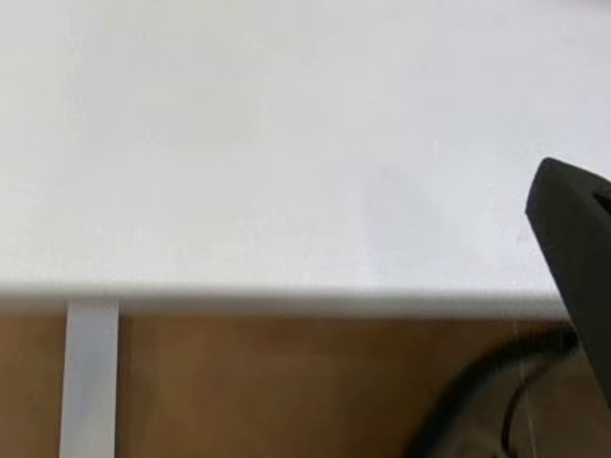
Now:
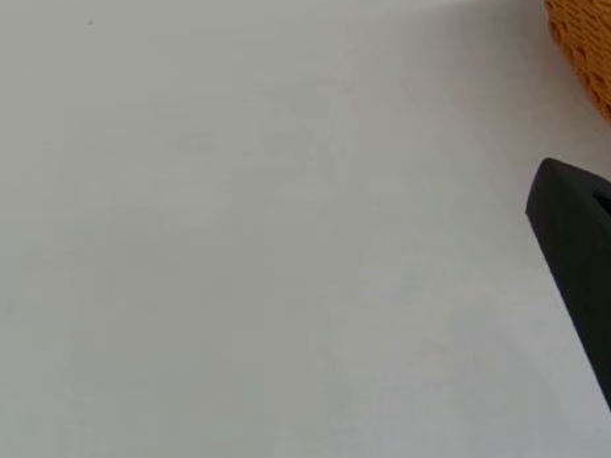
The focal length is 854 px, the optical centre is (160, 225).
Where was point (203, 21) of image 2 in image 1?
out of view
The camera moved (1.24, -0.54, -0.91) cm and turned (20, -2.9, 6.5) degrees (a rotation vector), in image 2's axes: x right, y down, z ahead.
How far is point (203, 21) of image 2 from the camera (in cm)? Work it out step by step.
In image 1: out of view, so can't triangulate
Depth: about 50.5 cm
